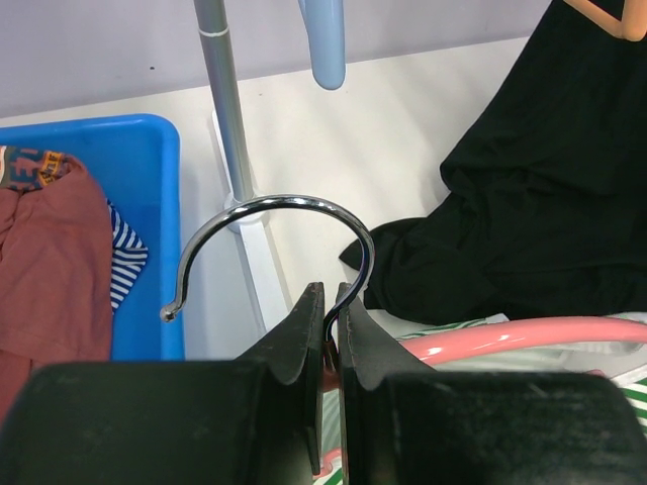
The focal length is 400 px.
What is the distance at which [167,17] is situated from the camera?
554 mm

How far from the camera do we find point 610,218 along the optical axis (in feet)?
1.627

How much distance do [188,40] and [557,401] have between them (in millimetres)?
682

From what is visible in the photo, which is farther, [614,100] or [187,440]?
[614,100]

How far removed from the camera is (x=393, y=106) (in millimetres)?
645

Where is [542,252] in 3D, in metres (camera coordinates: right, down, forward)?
(0.261, 0.011, 0.479)

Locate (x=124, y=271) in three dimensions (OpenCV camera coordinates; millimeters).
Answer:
(-236, 33, 454)

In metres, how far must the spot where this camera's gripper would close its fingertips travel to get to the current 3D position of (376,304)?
0.309

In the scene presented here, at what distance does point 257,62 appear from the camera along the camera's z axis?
652 millimetres

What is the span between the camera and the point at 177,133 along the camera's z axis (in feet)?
1.388

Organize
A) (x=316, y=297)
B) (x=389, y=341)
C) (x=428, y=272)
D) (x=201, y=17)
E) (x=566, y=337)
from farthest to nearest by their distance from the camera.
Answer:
(x=428, y=272), (x=201, y=17), (x=566, y=337), (x=316, y=297), (x=389, y=341)

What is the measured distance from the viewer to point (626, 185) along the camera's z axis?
46.7 centimetres

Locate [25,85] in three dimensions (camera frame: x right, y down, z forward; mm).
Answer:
(-443, -231, 571)

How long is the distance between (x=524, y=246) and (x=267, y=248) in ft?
1.022

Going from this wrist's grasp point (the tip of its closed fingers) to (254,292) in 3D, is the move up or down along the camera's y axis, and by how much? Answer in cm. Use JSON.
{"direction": "down", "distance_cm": 3.8}

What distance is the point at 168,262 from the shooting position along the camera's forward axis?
34.0 centimetres

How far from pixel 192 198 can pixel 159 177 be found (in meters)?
0.063

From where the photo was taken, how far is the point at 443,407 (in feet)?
0.104

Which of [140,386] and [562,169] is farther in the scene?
[562,169]

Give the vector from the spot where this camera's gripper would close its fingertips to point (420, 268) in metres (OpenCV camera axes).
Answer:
(0.099, 0.008, 0.282)

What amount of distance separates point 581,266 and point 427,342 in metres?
0.428

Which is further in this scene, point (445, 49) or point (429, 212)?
point (445, 49)

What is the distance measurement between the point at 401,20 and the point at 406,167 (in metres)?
0.285

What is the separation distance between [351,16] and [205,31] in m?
0.419

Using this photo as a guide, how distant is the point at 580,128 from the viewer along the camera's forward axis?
0.449 metres

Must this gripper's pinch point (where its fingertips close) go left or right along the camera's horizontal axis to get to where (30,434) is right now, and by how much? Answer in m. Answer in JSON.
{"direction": "left", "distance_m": 0.024}

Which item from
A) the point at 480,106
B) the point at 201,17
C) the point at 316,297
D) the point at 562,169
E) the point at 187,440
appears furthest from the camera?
the point at 480,106
